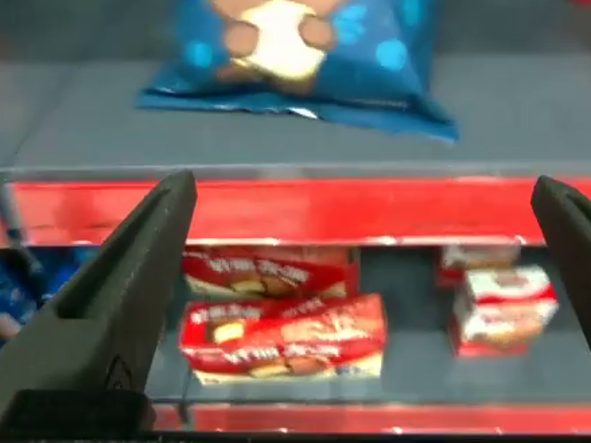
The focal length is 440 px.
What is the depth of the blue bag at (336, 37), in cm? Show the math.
True size ≈ 15.5 cm
Endpoints: (179, 20), (432, 48)
Apparent size = sqrt((432 - 179)^2 + (48 - 20)^2) = 255 px
Depth = focal length * true size / apparent size = 440 * 15.5 / 255 = 26.7 cm
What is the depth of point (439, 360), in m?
0.61
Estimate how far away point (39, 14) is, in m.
0.41
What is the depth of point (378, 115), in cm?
27.9
